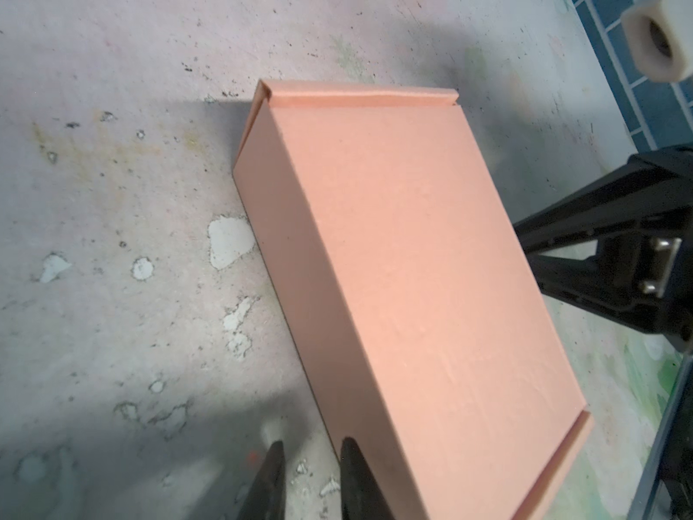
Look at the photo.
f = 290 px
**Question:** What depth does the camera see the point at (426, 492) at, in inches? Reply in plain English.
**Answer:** It's roughly 3.2 in from the lens.

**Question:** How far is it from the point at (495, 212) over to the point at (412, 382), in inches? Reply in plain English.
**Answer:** The distance is about 3.6 in.

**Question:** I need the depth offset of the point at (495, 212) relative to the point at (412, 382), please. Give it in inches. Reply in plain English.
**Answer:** The point at (495, 212) sits 2.2 in further back.

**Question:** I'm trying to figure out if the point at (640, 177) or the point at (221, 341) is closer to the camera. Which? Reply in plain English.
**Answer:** The closer one is the point at (221, 341).

